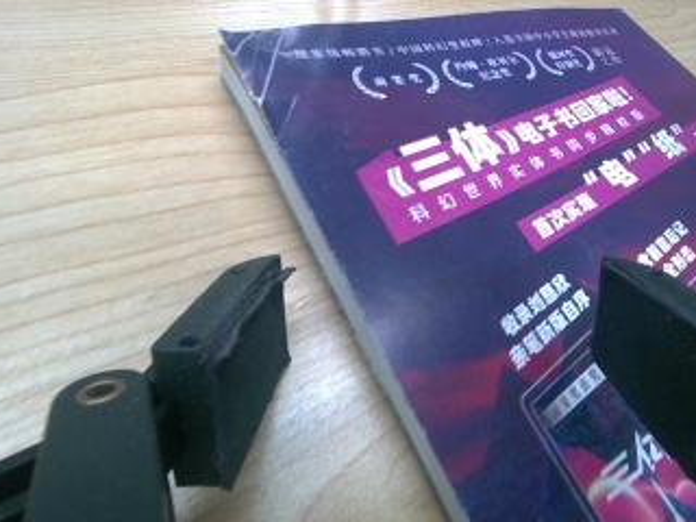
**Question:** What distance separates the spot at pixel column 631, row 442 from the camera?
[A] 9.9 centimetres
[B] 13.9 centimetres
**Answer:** [A]

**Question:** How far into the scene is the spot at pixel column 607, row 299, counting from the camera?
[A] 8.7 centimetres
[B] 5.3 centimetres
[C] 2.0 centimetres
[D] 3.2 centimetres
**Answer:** [A]

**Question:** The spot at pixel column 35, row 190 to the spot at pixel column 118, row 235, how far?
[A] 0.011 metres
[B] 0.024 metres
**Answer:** [B]

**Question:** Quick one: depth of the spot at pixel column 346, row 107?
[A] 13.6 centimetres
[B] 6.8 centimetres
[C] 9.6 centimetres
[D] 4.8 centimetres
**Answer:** [A]

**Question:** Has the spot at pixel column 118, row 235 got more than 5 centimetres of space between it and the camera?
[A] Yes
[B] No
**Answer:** [A]

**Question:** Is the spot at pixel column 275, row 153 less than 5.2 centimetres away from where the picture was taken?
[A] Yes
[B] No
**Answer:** [B]

